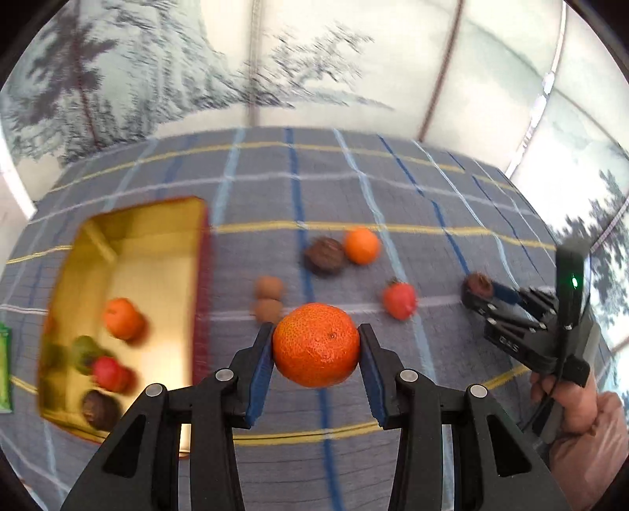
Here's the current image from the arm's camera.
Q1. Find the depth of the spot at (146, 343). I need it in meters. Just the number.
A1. 0.176

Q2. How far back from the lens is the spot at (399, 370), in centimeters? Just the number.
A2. 7.8

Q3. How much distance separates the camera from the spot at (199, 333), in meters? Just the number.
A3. 0.158

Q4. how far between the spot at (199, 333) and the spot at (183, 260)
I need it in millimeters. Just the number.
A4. 110

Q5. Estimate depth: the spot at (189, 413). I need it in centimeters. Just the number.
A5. 6.0

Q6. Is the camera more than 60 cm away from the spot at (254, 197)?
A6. Nope

